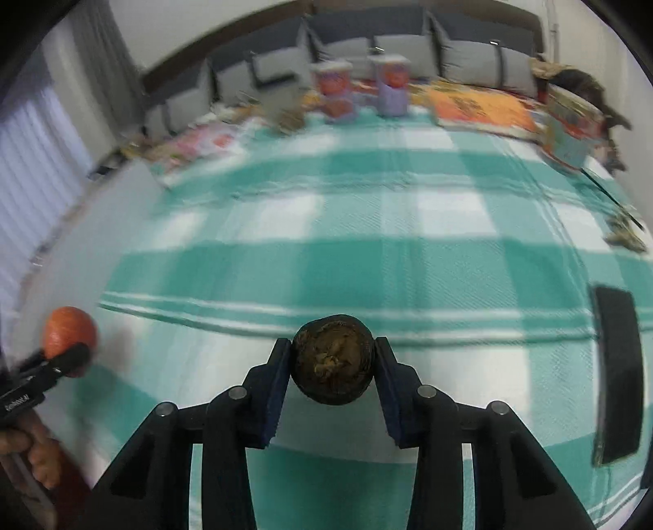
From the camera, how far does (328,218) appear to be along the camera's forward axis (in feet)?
0.806

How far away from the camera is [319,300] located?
0.194 meters

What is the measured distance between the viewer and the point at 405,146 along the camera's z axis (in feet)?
1.004

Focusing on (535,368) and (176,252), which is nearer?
(535,368)

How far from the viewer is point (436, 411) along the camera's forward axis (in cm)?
6.4

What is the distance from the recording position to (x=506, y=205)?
208 mm

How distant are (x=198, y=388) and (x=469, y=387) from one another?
198 millimetres

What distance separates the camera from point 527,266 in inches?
6.52

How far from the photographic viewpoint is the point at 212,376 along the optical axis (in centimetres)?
17.3

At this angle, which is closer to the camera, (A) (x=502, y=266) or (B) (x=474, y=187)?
(A) (x=502, y=266)

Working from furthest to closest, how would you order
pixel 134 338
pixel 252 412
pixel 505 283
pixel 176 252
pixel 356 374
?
pixel 176 252 > pixel 134 338 > pixel 505 283 > pixel 356 374 > pixel 252 412

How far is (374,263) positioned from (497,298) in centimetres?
10.4

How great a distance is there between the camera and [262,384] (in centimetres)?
8.0

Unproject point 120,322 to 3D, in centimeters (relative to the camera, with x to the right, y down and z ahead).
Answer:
(-26.5, 5.3, 23.4)

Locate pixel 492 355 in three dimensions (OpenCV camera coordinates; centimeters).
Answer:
(11.0, 5.1, 13.9)

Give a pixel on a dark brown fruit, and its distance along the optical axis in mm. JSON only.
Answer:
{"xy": [333, 359], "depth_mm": 104}

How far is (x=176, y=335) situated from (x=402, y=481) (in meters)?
0.221

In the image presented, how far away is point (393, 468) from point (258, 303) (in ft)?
0.531
